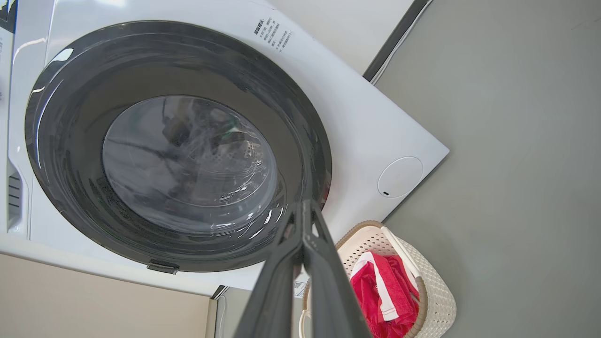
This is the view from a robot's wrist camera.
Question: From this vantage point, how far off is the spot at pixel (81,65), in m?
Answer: 0.273 m

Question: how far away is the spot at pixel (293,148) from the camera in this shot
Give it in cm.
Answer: 39.5 cm

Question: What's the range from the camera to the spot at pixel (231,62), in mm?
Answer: 301 mm

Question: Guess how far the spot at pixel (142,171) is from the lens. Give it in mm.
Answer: 422 mm

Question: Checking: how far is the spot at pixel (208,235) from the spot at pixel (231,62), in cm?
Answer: 37.2 cm

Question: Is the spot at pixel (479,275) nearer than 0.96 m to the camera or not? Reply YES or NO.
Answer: YES

